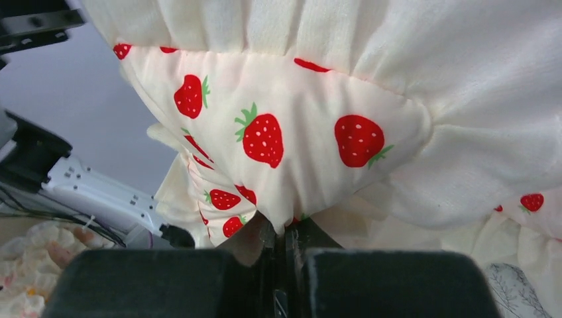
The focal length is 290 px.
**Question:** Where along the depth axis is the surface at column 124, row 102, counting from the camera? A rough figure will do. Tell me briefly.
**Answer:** 66 cm from the camera.

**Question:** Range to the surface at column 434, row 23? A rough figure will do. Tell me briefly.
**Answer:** The surface at column 434, row 23 sits about 7 cm away.

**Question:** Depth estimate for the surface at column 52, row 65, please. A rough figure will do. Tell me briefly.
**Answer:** Around 56 cm.

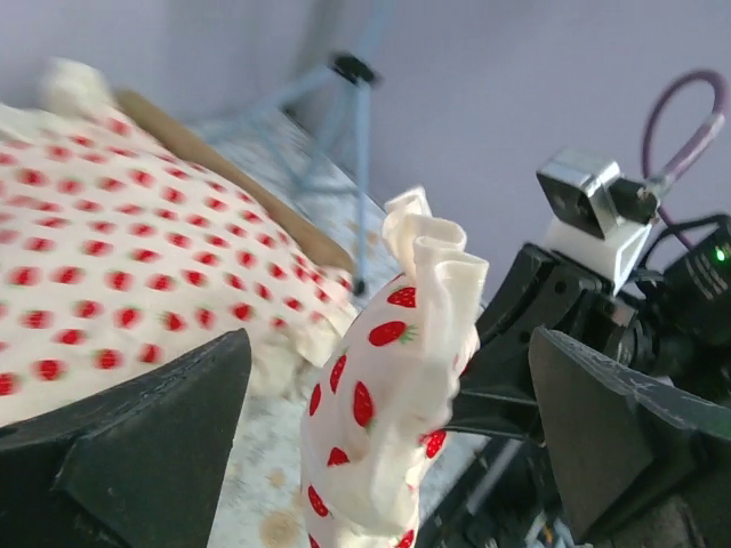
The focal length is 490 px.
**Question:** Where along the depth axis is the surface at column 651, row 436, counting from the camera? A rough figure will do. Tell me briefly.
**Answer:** 8 cm from the camera.

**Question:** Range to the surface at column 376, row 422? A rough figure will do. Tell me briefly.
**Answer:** The surface at column 376, row 422 sits about 16 cm away.

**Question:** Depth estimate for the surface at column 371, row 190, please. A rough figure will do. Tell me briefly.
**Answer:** Around 95 cm.

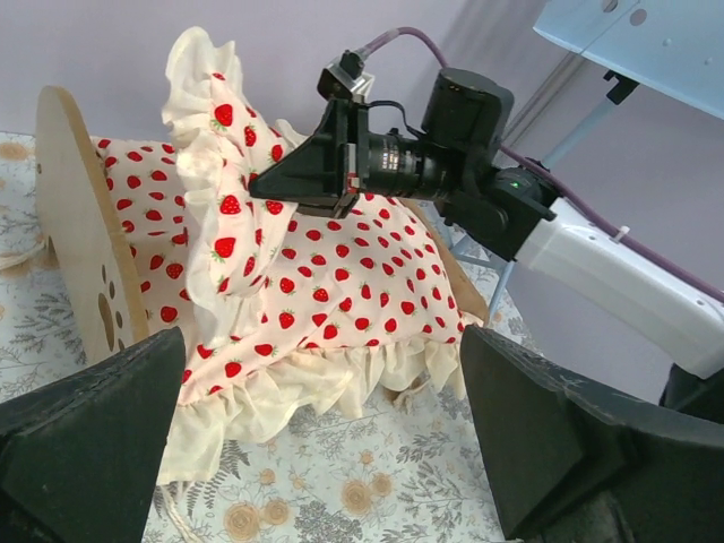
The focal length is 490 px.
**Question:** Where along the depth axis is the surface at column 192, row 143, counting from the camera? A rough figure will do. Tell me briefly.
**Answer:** 35 cm from the camera.

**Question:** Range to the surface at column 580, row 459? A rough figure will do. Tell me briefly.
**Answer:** The surface at column 580, row 459 sits about 8 cm away.

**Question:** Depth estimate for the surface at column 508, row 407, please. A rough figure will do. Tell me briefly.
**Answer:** Around 11 cm.

